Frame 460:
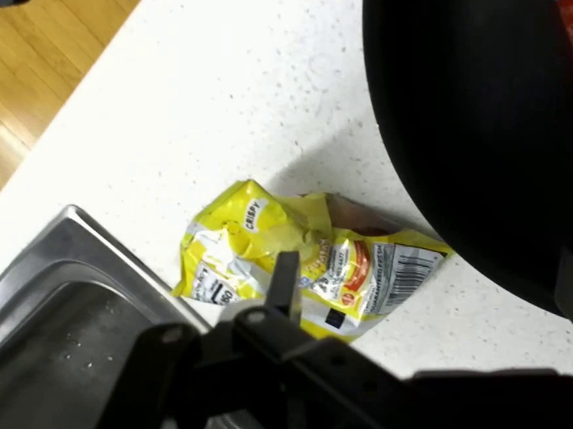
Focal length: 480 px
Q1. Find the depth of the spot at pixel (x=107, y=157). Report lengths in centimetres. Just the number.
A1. 34.2

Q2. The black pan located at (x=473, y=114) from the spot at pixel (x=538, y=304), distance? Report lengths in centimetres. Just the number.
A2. 10.0

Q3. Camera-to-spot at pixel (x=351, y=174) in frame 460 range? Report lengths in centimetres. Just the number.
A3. 28.5

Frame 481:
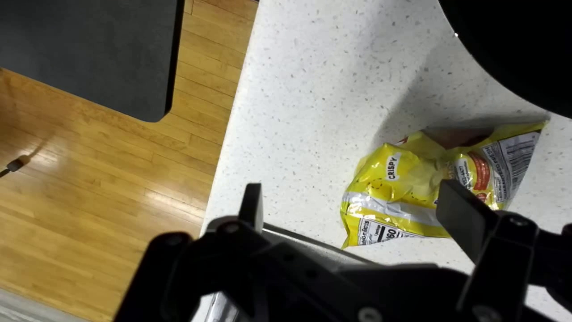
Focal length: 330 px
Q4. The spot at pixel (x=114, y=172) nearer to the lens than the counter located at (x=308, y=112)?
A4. No.

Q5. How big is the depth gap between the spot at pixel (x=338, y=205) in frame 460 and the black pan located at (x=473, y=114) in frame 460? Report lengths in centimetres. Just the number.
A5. 5.0

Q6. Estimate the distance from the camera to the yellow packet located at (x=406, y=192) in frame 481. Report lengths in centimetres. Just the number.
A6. 22.9

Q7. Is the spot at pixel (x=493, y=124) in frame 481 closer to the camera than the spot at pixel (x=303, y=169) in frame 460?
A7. Yes.

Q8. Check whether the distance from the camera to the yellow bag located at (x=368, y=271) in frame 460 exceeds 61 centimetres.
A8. No.

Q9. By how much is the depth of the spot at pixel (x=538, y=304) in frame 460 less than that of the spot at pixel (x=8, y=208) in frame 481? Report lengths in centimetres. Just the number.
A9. 147.2

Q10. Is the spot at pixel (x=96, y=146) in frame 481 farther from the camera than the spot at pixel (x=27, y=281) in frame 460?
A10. Yes.

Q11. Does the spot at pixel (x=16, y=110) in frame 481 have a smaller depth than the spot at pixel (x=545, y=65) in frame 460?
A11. No.

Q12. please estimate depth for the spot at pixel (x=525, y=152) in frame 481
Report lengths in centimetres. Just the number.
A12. 23.1

